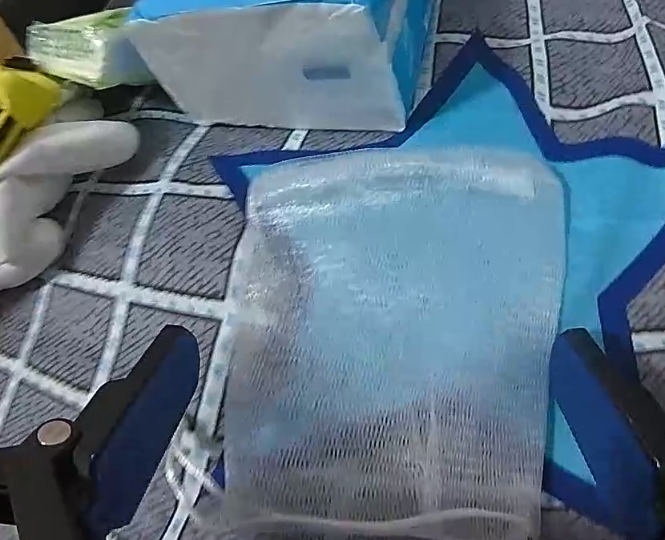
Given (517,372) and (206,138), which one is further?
(206,138)

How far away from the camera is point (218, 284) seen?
0.146m

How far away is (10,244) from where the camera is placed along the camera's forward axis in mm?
150

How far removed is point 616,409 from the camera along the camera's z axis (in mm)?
74

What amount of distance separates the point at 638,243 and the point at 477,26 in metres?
0.110

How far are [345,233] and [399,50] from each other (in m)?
0.057

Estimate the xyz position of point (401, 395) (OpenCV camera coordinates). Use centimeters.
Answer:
(1.6, 3.1, 11.6)

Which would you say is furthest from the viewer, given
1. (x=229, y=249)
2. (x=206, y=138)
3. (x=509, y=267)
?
(x=206, y=138)

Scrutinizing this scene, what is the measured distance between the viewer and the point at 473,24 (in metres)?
0.171

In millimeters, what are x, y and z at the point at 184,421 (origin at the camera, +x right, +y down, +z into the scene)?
(-42, 43, 130)

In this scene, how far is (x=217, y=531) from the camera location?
0.369 feet

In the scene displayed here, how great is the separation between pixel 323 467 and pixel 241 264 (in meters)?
0.064

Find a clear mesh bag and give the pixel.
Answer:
[398, 336]

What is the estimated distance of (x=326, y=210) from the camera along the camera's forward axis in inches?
5.74

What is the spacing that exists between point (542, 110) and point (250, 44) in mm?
96

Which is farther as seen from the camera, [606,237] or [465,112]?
[465,112]

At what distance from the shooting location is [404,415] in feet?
0.373

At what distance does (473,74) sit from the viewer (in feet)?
0.522
